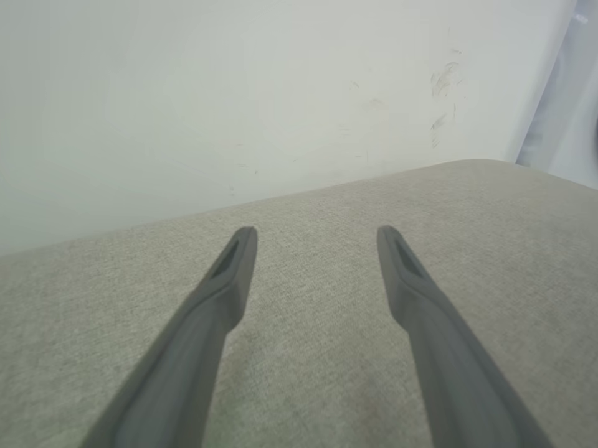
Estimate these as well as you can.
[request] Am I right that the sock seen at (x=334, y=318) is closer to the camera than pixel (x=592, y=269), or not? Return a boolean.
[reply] The camera can't see the sock from here.
[request] For pixel (x=372, y=91) and pixel (x=291, y=330), whose distance to the camera is larger?
[reply] Pixel (x=372, y=91).
[request] Find the depth of the scuffed pale wall seen at (x=179, y=94). I need it in centimetres.
[reply] 37.6 cm.
